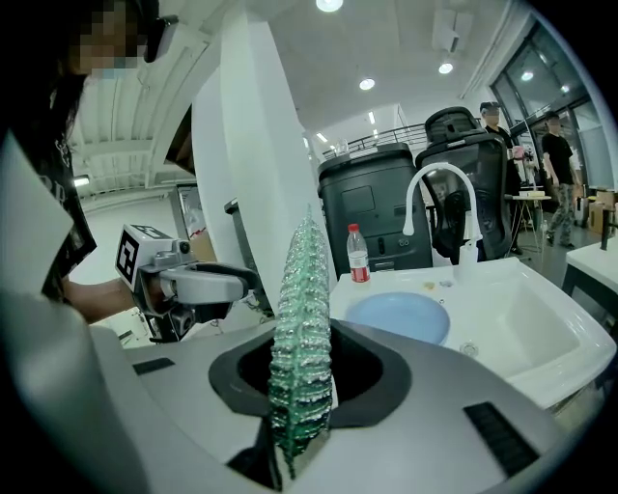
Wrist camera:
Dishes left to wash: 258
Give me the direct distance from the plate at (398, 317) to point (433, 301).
105 millimetres
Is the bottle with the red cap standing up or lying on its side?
The bottle is standing upright.
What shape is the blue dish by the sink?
Round
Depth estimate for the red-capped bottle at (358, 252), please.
450 millimetres
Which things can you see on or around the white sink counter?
A bottle, a blue dish, a faucet
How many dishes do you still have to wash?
There are 258 dishes left to wash.
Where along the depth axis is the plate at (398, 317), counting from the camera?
334 millimetres
